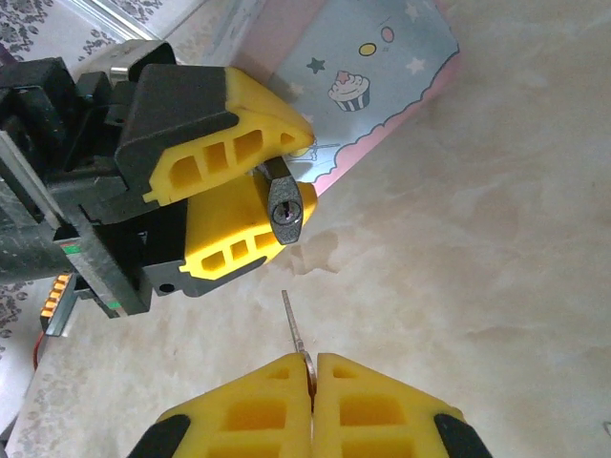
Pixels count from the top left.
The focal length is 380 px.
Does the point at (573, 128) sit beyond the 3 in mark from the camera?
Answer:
Yes
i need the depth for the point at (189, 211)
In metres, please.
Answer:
0.163 m
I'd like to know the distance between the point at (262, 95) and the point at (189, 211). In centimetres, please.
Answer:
5.9 cm
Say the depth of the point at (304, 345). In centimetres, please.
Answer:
21.4 cm
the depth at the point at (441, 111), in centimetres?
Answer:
20.5 cm
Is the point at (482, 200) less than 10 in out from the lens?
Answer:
Yes
